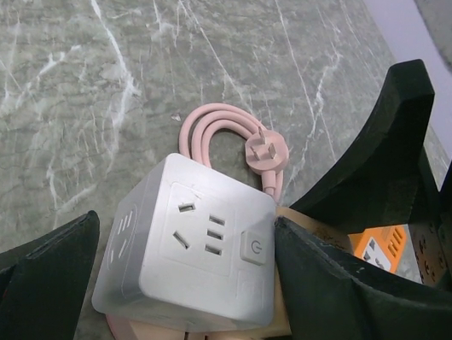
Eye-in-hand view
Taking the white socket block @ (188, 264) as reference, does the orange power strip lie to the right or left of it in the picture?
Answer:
Right.
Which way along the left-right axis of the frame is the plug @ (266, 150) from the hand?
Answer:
Right.
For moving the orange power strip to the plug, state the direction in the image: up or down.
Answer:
Up.
